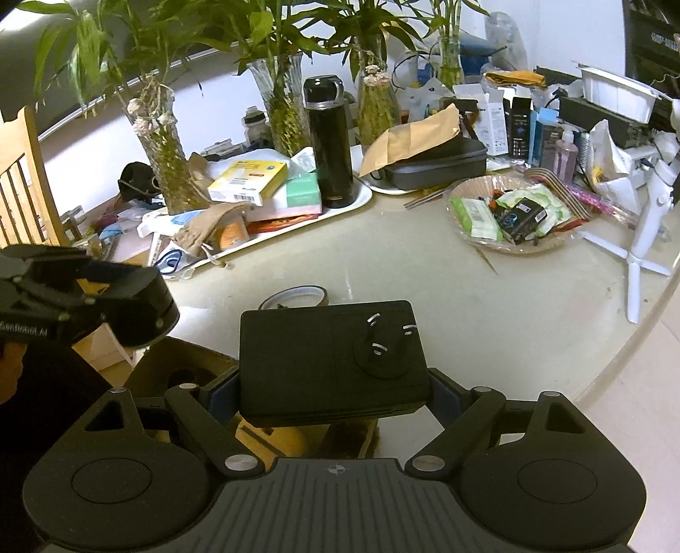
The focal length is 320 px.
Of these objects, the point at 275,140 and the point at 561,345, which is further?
the point at 275,140

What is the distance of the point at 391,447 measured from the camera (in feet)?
0.868

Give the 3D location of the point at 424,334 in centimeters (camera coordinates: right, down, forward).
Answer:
(9.9, 4.3, 35.0)

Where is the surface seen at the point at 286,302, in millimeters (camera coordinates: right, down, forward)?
(-67, 9, 419)

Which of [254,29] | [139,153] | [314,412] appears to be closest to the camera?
[314,412]

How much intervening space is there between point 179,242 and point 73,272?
11.07 inches

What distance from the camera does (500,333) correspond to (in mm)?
333

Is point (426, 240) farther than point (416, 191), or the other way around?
point (416, 191)

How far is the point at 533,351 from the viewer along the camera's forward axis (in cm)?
30.6

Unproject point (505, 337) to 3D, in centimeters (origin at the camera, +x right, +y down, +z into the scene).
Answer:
(19.3, 4.8, 32.7)

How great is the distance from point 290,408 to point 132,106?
0.448 m

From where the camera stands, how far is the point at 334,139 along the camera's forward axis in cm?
48.8

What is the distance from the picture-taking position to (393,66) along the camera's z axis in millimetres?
996

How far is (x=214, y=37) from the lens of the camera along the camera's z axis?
1.428 ft

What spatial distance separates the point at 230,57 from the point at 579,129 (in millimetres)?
1061

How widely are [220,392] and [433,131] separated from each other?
54.2 centimetres

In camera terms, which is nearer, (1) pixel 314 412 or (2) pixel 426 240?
(1) pixel 314 412

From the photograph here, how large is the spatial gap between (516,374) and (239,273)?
0.407 meters

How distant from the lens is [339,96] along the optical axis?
0.434m

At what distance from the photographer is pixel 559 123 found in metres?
0.509

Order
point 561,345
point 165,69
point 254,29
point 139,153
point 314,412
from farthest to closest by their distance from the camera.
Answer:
1. point 139,153
2. point 165,69
3. point 254,29
4. point 561,345
5. point 314,412

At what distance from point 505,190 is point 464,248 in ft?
0.580

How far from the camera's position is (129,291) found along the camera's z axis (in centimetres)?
18.3
